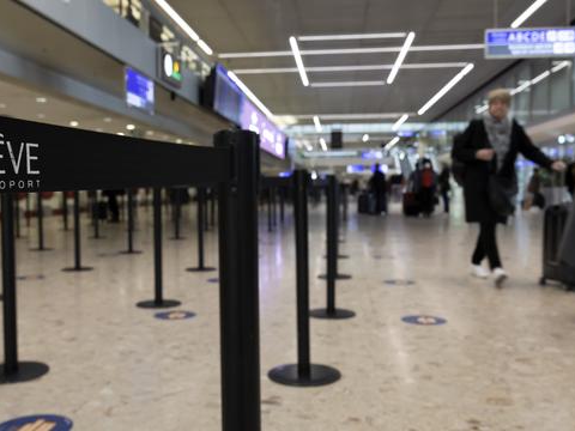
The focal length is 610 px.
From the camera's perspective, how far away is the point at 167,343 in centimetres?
296

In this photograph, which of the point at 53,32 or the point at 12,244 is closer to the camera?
the point at 12,244

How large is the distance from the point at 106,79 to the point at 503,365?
1105cm

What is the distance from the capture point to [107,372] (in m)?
2.48

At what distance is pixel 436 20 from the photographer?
12.4 meters

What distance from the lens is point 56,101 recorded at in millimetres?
13102

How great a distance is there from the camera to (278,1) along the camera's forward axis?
10946mm

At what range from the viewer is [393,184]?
26.1 meters

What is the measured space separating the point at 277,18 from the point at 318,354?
10.3m

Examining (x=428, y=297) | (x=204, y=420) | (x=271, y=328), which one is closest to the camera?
(x=204, y=420)

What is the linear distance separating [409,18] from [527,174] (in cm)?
1406

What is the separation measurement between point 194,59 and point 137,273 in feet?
34.0

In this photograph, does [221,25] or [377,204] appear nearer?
[221,25]

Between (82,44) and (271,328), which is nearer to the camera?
(271,328)

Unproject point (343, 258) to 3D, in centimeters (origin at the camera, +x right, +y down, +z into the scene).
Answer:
(60, 46, 657)

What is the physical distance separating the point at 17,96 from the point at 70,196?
11143 millimetres

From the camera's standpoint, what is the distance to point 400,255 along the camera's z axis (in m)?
6.80

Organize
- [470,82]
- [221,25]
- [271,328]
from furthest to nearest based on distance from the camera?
1. [470,82]
2. [221,25]
3. [271,328]

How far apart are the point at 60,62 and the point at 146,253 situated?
5.09 m

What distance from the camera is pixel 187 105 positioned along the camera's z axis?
15.6 m

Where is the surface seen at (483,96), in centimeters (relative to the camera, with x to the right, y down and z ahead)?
(716, -436, 2249)

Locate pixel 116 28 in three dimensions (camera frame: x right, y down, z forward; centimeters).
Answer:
(-274, -300, 963)

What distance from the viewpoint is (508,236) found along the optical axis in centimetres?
938
